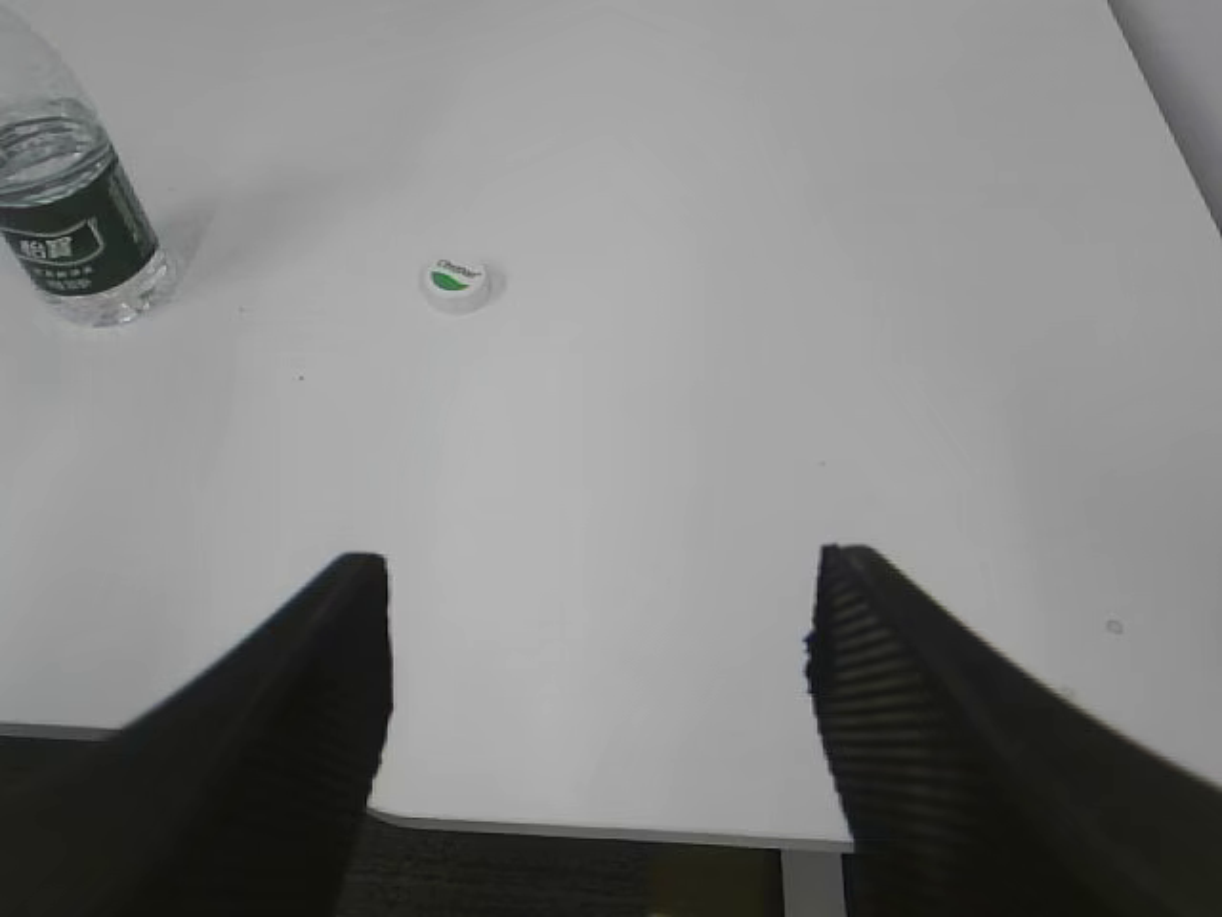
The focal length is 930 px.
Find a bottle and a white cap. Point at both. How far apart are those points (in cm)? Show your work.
Bottle: at (73, 224), depth ≈ 40.7 cm
White cap: at (455, 285), depth ≈ 48.3 cm
Offset in the image plane ≈ 15.1 cm
Depth offset = 48.3 − 40.7 = 7.6 cm
Straight-line distance = √(offset in the image plane² + depth offset²) = √(15.1² + 7.6²) = 16.9 cm
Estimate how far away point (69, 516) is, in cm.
40.9
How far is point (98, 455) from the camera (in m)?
0.428
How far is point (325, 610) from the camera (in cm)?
10.0
